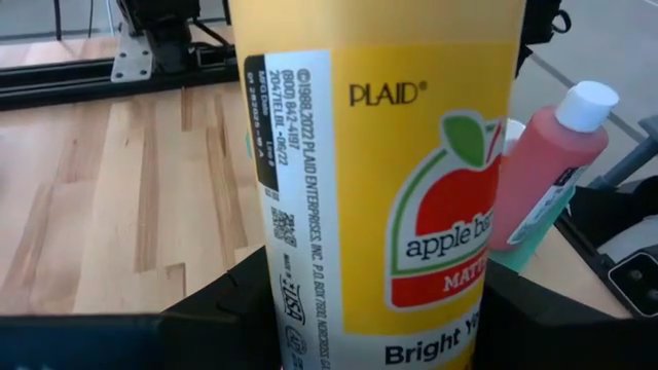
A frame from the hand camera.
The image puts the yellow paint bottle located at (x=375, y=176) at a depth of 5 cm.
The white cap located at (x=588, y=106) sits 21 cm from the camera.
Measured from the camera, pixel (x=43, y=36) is 216 cm away.
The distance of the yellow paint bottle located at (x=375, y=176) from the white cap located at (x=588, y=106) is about 22 cm.
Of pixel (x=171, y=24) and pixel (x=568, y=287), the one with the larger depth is pixel (x=171, y=24).
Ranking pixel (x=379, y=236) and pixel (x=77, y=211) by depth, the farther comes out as pixel (x=77, y=211).
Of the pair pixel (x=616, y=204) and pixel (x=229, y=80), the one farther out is pixel (x=616, y=204).
